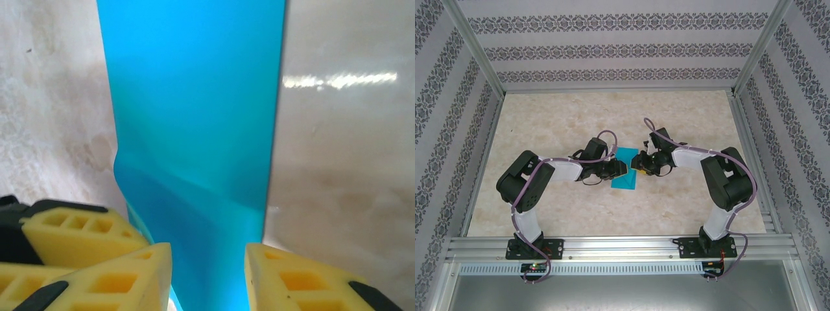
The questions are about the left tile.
**Question:** Distance of the sheet at (195, 97) from the lens? Reply in plain English.
**Answer:** Measured from the camera, the sheet at (195, 97) is 4.0 inches away.

**Question:** In which direction and by how much should the end effector translate sideways to align with the sheet at (195, 97)? Reply in plain English.
**Answer:** With respect to the gripper tips, the lateral displacement of the sheet at (195, 97) is 0.2 inches left.

